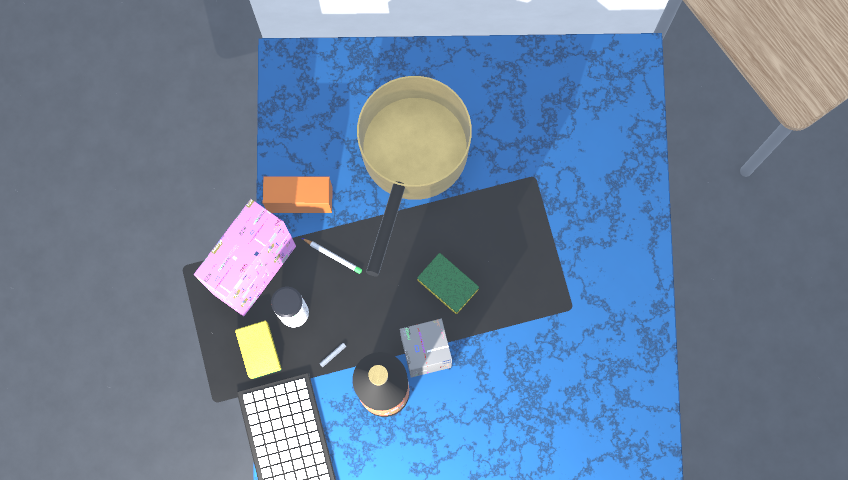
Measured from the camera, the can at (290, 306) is 2.3 m away.
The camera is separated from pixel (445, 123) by 2.5 m.
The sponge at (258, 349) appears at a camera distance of 2.4 m.
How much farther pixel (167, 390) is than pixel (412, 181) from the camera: 0.8 m.
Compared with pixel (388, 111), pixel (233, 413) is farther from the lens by 0.8 m.
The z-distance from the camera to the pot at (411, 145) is 2.5 m.
